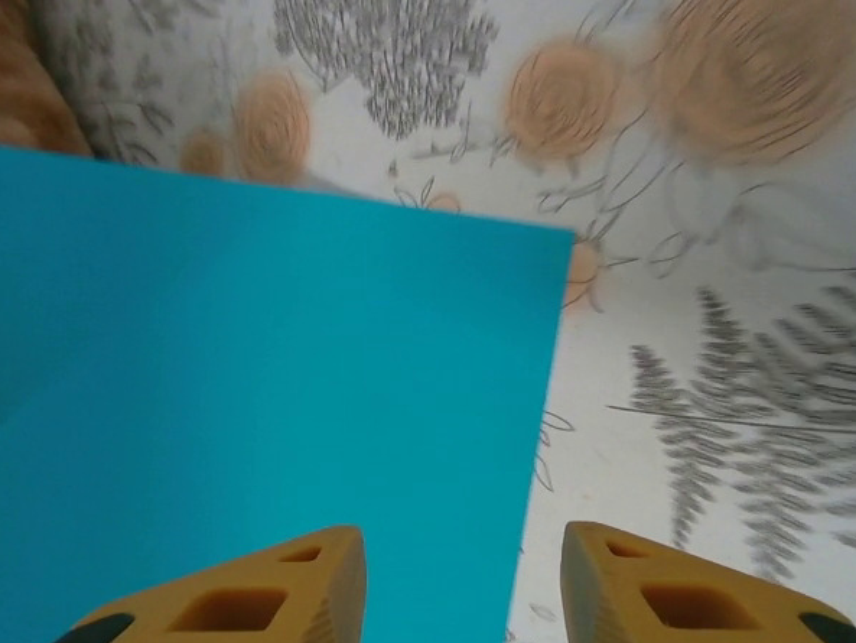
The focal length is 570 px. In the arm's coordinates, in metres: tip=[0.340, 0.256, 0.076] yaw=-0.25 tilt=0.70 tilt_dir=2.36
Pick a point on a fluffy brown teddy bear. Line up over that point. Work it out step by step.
Fluffy brown teddy bear: pixel (33, 114)
Going straight down, the gripper lands at: (601, 460)
Error right in the image ≈ -0.210 m
Error up in the image ≈ 0.106 m
Image right, in the arm's axes = (cos(yaw), sin(yaw)) = (cos(-0.25), sin(-0.25)) = (0.969, -0.247)
Image up, in the arm's axes = (-sin(yaw), cos(yaw)) = (0.247, 0.969)
Move = error right × image right + error up × image up = -0.210 × (0.969, -0.247) + 0.106 × (0.247, 0.969) = (-0.177, 0.155) m
Target = tip + move = (0.340, 0.256) + (-0.177, 0.155) = (0.163, 0.411) m
Length of the move = √((-0.177)² + 0.155²) = 0.235 m
Lined up before the move (within 0.02 m)? 0.235 ≥ 0.02, so no
